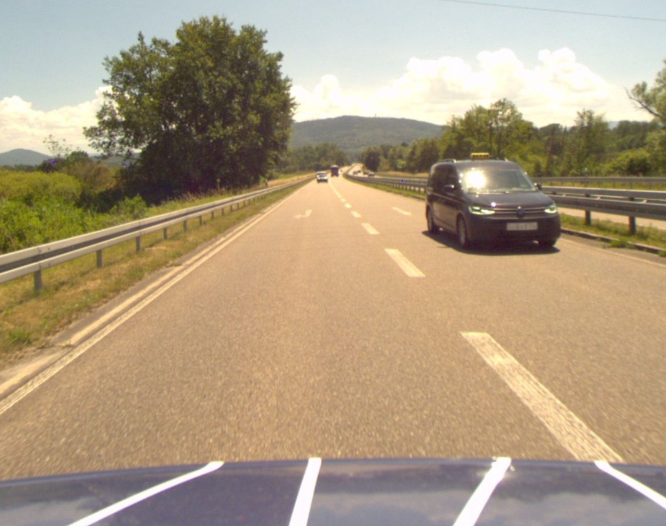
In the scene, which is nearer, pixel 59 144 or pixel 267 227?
pixel 267 227

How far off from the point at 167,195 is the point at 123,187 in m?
5.55

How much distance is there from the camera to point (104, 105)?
4379cm

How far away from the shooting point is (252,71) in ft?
163

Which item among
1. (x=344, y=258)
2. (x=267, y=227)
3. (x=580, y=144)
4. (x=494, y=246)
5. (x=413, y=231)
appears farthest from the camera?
(x=580, y=144)

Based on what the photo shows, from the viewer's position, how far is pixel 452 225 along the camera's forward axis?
13050 millimetres

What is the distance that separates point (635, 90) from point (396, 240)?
4849 centimetres

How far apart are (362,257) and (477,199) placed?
388 centimetres

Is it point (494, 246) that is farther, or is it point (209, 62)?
point (209, 62)

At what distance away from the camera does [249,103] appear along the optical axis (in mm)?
48512

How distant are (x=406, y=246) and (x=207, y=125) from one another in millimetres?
38891

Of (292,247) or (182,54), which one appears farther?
(182,54)

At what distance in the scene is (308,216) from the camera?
21.6 metres

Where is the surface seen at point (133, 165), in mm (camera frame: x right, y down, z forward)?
(-17161, -8270, 46557)

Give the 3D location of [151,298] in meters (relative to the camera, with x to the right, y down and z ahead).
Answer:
(-2.55, 0.48, 7.88)

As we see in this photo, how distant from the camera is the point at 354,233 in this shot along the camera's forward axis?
15.6 meters

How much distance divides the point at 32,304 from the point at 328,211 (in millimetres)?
17427

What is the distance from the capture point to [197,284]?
874 centimetres

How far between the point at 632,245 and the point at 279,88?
43690mm

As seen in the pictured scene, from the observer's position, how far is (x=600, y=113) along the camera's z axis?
195ft

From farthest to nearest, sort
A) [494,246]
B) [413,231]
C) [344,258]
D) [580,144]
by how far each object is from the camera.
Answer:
[580,144] → [413,231] → [494,246] → [344,258]

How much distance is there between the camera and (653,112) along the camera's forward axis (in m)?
50.1

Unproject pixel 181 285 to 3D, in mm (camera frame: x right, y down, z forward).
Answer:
(-2351, 337, 8667)
